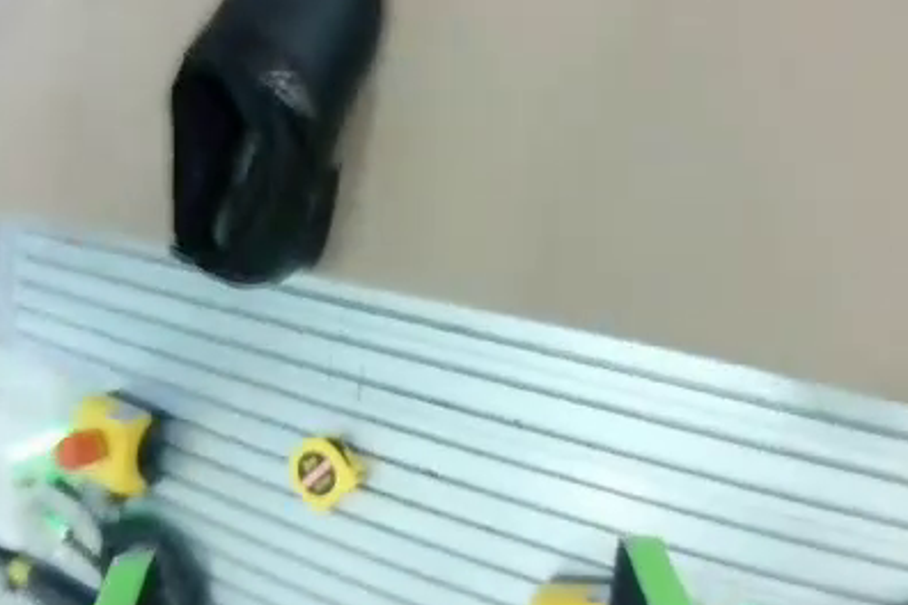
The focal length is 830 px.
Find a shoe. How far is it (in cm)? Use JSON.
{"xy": [274, 72], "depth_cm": 44.3}
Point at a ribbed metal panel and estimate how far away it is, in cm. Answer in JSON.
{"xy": [562, 450], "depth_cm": 60.7}
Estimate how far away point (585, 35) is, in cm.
42.6
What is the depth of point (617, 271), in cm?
43.7
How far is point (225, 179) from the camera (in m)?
0.48
